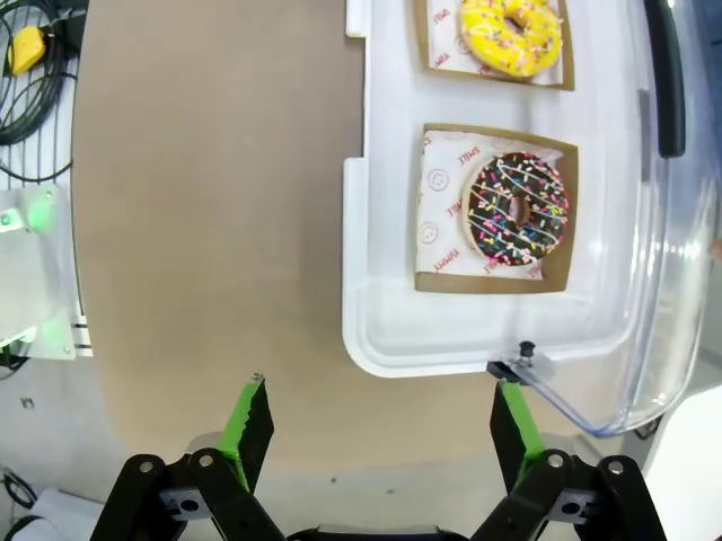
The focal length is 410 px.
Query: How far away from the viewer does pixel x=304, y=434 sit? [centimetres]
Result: Approximately 37 cm.
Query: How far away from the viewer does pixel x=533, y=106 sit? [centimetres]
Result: Approximately 32 cm.
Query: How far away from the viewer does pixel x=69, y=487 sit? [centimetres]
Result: Approximately 130 cm.
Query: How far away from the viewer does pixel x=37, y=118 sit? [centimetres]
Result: Approximately 38 cm.
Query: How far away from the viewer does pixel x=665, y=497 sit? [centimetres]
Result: Approximately 54 cm.
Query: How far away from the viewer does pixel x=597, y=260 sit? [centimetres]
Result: Approximately 37 cm.
